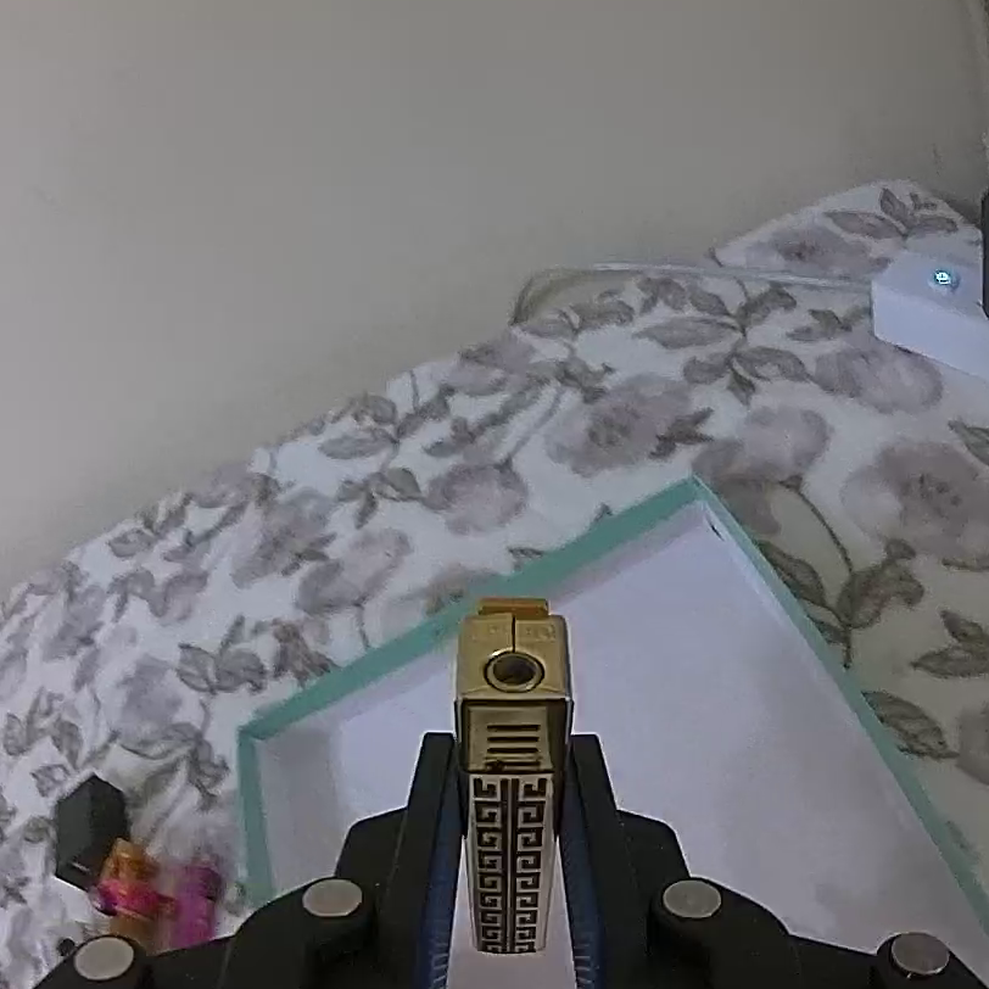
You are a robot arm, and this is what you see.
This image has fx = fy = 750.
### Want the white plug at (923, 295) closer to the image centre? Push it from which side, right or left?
Right.

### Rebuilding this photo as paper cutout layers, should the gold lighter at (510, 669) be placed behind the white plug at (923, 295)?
No.

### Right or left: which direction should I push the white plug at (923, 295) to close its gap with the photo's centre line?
Left.

